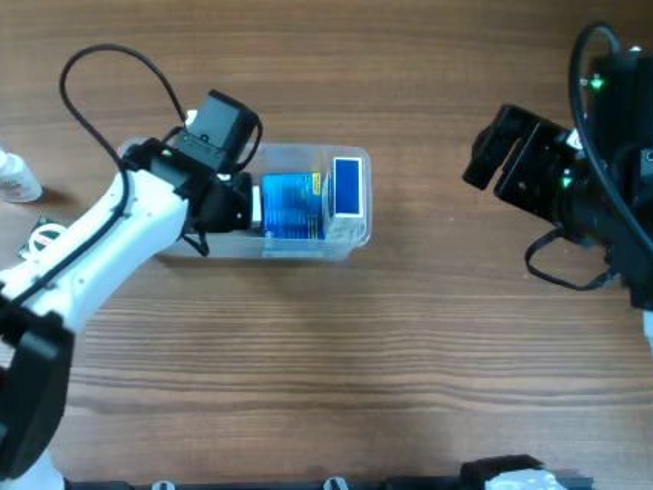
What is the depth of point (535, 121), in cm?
52.1
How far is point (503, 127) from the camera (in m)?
0.534
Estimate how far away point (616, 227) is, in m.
0.388
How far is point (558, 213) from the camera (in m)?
0.495
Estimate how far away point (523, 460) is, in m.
0.709
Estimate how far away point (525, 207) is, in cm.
53.1
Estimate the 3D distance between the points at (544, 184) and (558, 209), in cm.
2.9
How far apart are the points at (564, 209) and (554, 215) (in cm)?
2.5
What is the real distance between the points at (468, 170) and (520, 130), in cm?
4.8
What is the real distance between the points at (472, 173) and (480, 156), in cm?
1.6
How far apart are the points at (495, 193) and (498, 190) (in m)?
0.004
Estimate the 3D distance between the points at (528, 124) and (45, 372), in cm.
39.4
